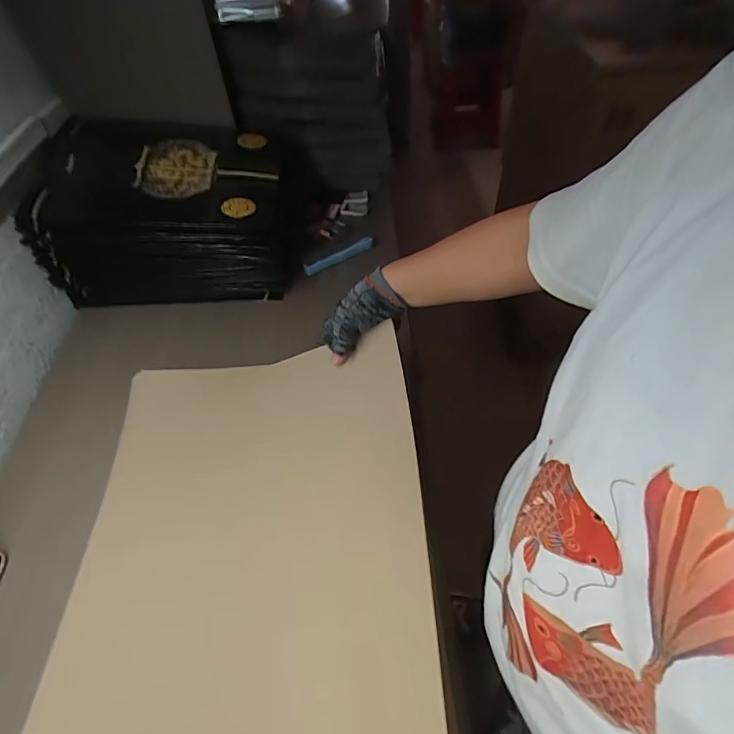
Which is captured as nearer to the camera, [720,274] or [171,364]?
[720,274]

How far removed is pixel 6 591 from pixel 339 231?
77.2 cm

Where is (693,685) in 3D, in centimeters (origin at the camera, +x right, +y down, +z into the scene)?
(13.2, 12.8, 17.5)

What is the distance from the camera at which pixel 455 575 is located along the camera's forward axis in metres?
1.120

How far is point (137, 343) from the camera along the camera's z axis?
755 millimetres

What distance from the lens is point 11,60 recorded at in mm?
687

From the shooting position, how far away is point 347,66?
783 millimetres

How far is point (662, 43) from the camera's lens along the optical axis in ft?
3.011

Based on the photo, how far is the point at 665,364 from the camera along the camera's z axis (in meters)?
0.205

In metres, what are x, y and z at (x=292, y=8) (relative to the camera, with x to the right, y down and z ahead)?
(-0.129, -0.622, 0.753)

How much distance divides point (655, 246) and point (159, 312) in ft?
2.467

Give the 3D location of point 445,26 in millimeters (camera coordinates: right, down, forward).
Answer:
(366, -1580, 2017)

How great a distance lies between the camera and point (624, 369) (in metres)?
0.227

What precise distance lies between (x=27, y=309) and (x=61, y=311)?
8.3 cm

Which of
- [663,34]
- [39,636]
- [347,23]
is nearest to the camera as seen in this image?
[39,636]

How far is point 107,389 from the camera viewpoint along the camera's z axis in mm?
753

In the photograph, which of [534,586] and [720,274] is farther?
[534,586]

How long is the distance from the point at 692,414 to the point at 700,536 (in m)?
0.050

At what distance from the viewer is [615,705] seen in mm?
262

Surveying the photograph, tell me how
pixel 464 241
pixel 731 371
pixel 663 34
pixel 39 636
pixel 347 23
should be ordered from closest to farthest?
pixel 731 371 < pixel 464 241 < pixel 39 636 < pixel 347 23 < pixel 663 34

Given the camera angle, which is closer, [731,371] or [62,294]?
[731,371]

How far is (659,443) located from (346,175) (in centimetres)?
93.6

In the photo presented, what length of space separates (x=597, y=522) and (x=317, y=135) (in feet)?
2.863
